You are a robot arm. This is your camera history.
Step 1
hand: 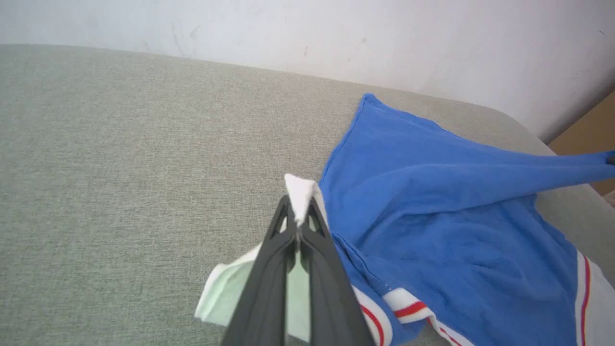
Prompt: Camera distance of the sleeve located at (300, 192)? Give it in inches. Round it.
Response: 4 inches

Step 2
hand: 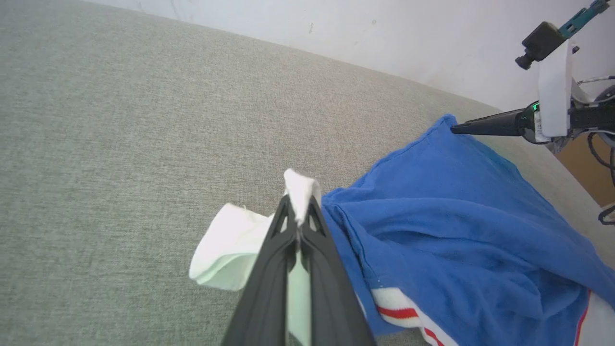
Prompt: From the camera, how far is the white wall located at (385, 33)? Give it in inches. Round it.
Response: 20 inches

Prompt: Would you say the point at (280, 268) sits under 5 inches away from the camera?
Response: yes

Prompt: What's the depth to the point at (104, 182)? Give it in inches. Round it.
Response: 6 inches

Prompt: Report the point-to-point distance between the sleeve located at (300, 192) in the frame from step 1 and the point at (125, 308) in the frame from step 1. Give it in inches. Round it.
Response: 6 inches

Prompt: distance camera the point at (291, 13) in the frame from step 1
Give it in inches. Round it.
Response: 18 inches

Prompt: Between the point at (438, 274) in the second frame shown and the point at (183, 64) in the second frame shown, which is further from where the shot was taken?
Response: the point at (183, 64) in the second frame shown

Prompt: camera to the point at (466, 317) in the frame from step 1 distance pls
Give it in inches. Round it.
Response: 7 inches

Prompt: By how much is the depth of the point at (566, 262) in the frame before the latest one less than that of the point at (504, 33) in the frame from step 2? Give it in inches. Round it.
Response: 12 inches

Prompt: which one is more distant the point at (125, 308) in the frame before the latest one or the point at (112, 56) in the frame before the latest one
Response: the point at (112, 56) in the frame before the latest one

